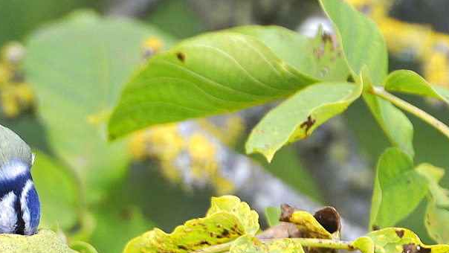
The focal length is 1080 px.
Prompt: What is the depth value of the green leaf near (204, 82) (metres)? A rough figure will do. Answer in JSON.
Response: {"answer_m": 0.43}

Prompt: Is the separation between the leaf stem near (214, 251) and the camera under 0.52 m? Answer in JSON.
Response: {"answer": true}

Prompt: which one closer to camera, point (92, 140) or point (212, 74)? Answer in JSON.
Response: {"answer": "point (212, 74)"}

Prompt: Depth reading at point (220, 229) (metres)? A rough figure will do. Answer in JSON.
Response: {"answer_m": 0.39}

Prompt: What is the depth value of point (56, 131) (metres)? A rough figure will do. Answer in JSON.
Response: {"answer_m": 0.64}

